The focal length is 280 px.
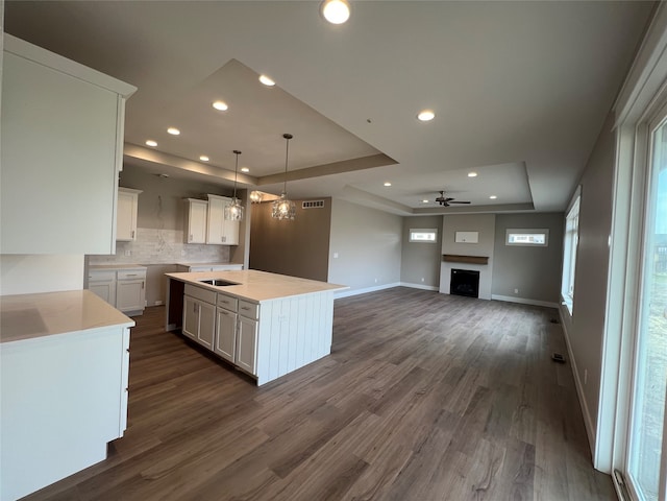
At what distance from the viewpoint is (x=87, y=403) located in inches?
64.7

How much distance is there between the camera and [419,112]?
2344 millimetres

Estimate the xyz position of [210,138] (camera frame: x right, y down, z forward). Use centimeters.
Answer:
(-165, -149, 369)

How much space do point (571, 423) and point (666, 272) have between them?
5.36ft

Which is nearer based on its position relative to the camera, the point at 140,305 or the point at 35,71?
the point at 35,71

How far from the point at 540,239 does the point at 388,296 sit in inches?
171

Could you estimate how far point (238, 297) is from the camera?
9.30ft

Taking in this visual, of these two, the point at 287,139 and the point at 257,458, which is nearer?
the point at 257,458

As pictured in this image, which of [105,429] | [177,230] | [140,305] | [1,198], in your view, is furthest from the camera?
[177,230]

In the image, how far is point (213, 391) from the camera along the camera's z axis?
2.57 meters

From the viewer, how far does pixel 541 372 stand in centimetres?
336

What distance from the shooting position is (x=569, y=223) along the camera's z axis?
5887 millimetres

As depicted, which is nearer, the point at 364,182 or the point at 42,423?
the point at 42,423

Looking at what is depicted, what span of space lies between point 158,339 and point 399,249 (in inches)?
310

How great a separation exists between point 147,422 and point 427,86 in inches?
128

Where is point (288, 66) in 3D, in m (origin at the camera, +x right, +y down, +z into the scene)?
(-0.30, -1.21, 1.82)

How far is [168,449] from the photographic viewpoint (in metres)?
1.85

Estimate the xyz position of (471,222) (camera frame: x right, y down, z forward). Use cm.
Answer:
(414, -83, 830)

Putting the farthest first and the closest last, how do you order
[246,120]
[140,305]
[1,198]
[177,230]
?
1. [177,230]
2. [140,305]
3. [246,120]
4. [1,198]

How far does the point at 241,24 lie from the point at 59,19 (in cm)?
110

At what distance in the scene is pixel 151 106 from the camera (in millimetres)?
2797

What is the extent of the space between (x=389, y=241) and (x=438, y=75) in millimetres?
7537

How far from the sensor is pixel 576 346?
3271mm
